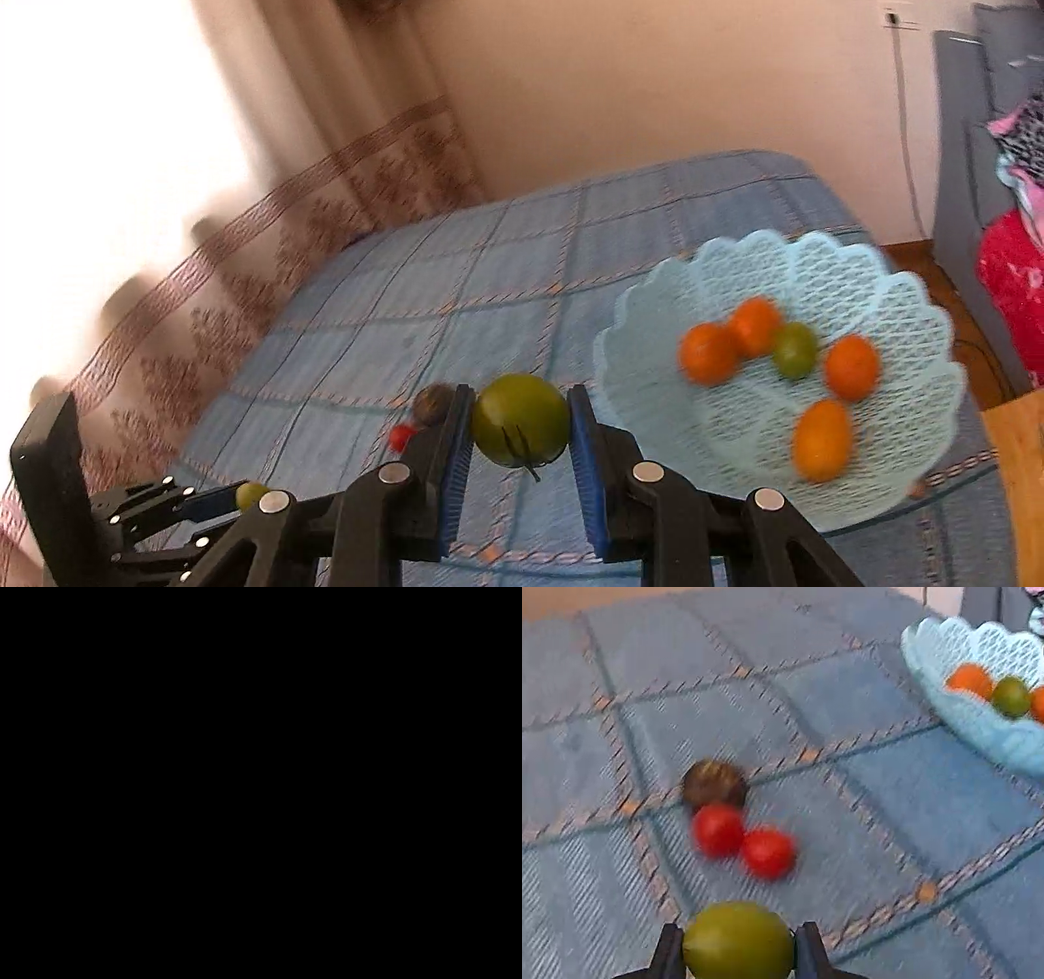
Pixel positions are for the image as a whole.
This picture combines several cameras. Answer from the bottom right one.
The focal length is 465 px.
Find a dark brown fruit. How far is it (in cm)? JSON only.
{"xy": [715, 783], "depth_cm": 26.1}
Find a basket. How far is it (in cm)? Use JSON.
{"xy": [941, 638], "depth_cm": 36.6}
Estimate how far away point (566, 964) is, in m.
0.197
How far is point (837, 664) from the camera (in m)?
0.405
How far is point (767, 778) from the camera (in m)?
0.296
